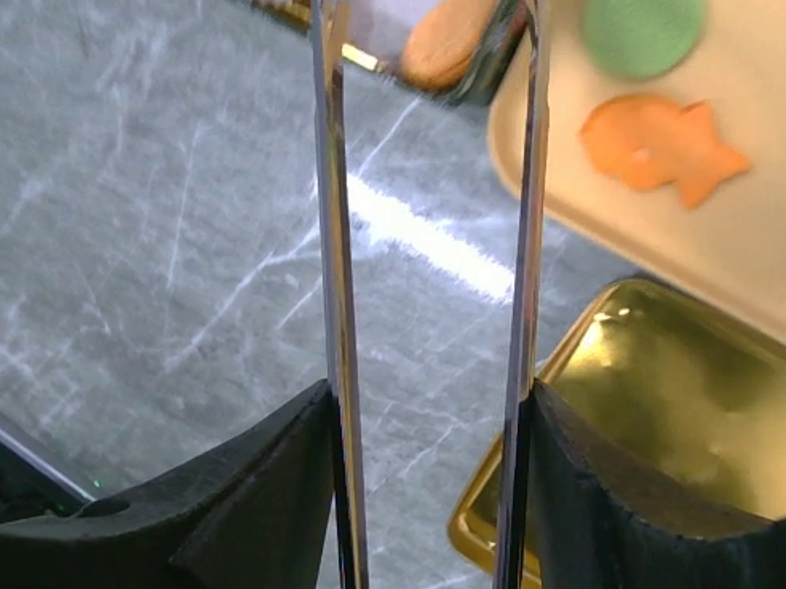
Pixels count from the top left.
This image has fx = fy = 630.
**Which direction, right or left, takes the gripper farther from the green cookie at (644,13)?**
left

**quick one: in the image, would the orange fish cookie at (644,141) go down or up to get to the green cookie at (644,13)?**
up

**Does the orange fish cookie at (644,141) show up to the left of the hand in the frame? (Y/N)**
N

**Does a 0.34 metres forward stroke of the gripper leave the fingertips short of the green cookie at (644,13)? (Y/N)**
N

